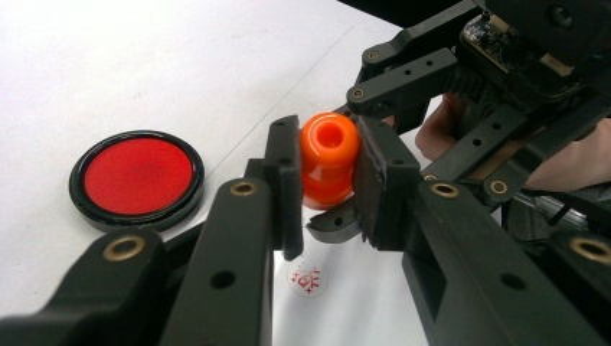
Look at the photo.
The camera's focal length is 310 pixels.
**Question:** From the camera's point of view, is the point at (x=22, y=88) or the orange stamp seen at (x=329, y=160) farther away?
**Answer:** the point at (x=22, y=88)

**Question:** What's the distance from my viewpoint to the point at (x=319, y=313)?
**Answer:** 16.3 cm

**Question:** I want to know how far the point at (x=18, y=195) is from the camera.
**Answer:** 16.5 cm

